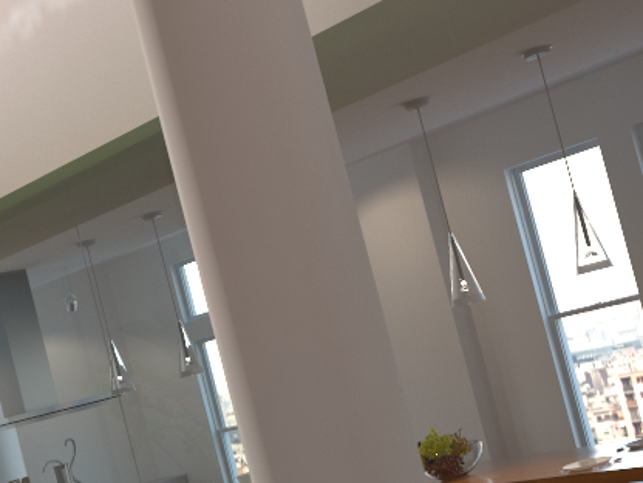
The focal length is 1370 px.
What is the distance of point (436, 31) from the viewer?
150 inches

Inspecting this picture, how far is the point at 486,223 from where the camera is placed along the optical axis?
362 inches

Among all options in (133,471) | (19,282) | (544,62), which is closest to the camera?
(133,471)

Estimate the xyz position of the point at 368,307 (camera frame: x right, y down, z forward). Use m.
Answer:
(0.09, 0.12, 2.58)

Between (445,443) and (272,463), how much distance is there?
4.40 m

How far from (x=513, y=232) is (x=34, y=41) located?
5217mm

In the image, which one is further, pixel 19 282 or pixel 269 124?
pixel 19 282

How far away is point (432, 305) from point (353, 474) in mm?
6996

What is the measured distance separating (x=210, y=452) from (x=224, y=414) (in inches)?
6.1

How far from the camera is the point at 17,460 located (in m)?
5.03

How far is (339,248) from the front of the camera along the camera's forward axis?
256 cm

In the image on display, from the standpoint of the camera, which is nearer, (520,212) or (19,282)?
(19,282)

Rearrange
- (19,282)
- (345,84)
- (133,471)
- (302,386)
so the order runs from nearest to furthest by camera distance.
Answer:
(302,386) → (345,84) → (133,471) → (19,282)

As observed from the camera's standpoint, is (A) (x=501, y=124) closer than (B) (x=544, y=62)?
No

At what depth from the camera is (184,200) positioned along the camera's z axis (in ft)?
8.63

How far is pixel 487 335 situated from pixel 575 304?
0.68m

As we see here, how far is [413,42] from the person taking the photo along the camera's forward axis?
3883mm

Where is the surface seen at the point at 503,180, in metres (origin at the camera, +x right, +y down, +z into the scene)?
(1.18, -0.39, 9.06)

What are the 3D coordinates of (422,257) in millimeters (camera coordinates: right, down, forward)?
(688, 114, 9458)

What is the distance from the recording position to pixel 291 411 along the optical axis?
8.22 feet

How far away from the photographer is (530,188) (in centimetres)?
906

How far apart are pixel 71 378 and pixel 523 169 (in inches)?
195

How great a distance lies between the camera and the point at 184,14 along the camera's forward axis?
2.56 m
